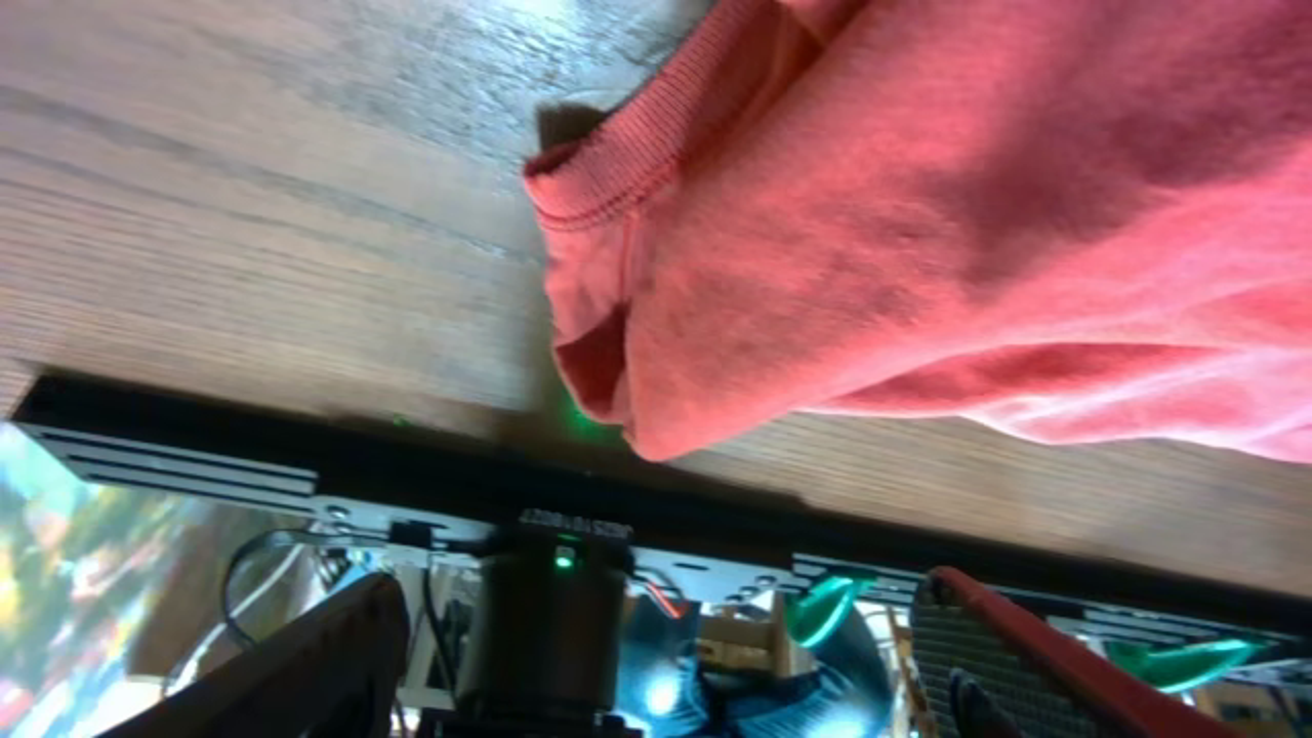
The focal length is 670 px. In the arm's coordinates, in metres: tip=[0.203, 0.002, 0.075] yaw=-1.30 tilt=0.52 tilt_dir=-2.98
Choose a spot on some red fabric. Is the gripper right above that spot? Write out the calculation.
Red fabric: pixel (931, 208)
Going straight down, the gripper lands at: (674, 317)
Offset right in the picture ≈ 0.037 m
Offset up in the picture ≈ 0.031 m
Picture right, in the arm's axes = (cos(yaw), sin(yaw)) = (cos(-1.30), sin(-1.30)) = (0.267, -0.964)
Picture up, in the arm's axes = (-sin(yaw), cos(yaw)) = (0.964, 0.267)
Move = offset right × picture right + offset up × picture up = 0.037 × (0.267, -0.964) + 0.031 × (0.964, 0.267) = (0.040, -0.027) m
Goal = tip + move = (0.203, 0.002) + (0.040, -0.027) = (0.243, -0.025) m
Length of the move = √(0.040² + (-0.027)²) = 0.048 m
Lined up (within 0.02 m)? 0.048 ≥ 0.02, so no
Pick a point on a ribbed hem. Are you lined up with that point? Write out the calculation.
Ribbed hem: pixel (595, 175)
Going straight down, the gripper lands at: (674, 317)
Offset right in the picture ≈ -0.019 m
Offset up in the picture ≈ 0.007 m
Picture right, in the arm's axes = (cos(yaw), sin(yaw)) = (cos(-1.30), sin(-1.30)) = (0.267, -0.964)
Picture up, in the arm's axes = (-sin(yaw), cos(yaw)) = (0.964, 0.267)
Move = offset right × picture right + offset up × picture up = -0.019 × (0.267, -0.964) + 0.007 × (0.964, 0.267) = (0.002, 0.020) m
Goal = tip + move = (0.203, 0.002) + (0.002, 0.020) = (0.205, 0.022) m
Length of the move = √(0.002² + 0.020²) = 0.02010 m
Lined up (within 0.02 m)? 0.02010 ≥ 0.02, so no
